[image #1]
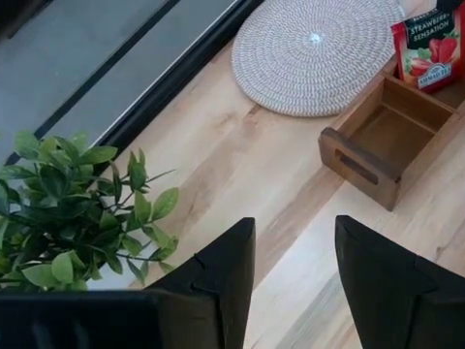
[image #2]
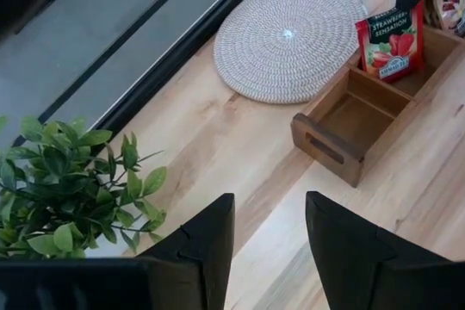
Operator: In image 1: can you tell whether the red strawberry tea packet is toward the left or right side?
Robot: Right.
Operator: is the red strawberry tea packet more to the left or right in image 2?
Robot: Right.
